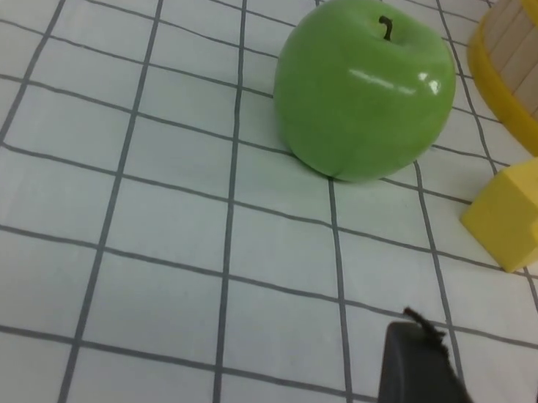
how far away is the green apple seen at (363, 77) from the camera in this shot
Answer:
0.263m
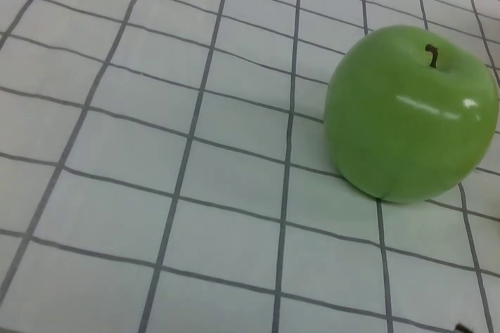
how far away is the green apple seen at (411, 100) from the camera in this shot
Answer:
0.263m
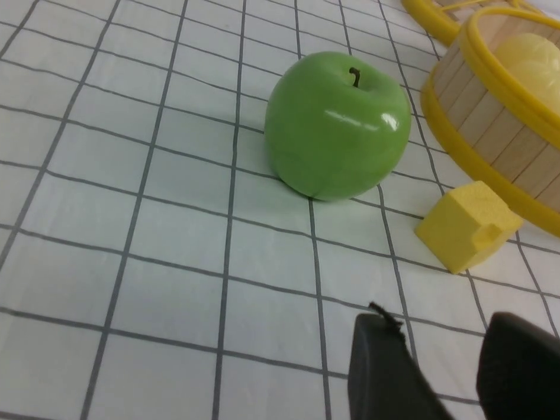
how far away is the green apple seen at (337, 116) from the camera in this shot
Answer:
0.264m
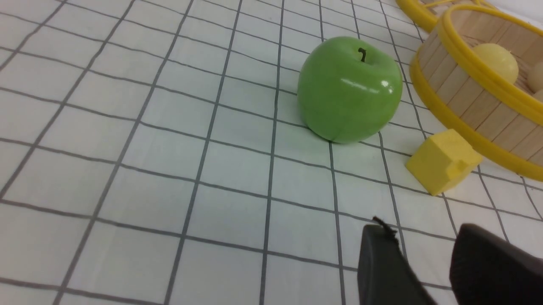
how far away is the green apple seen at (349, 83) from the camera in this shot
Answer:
0.263m
